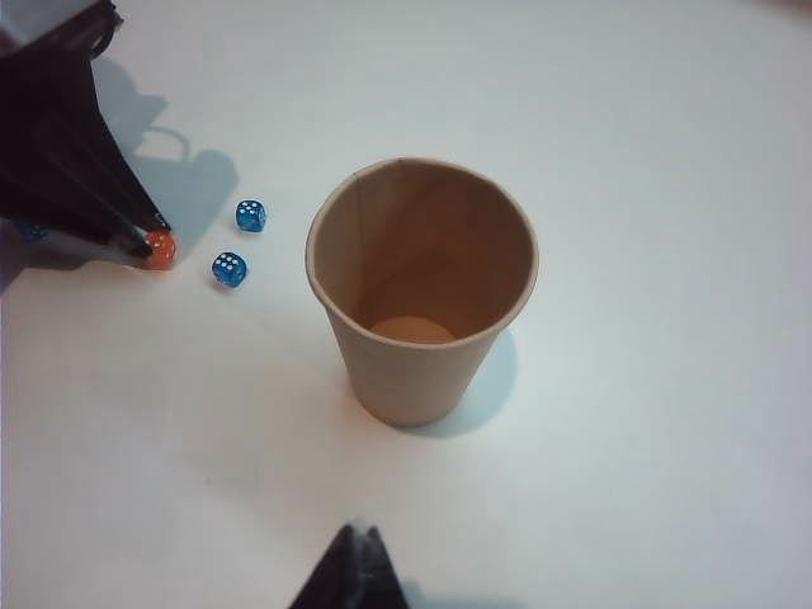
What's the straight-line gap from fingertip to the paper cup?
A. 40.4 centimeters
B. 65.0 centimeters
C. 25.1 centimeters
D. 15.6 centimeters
D. 15.6 centimeters
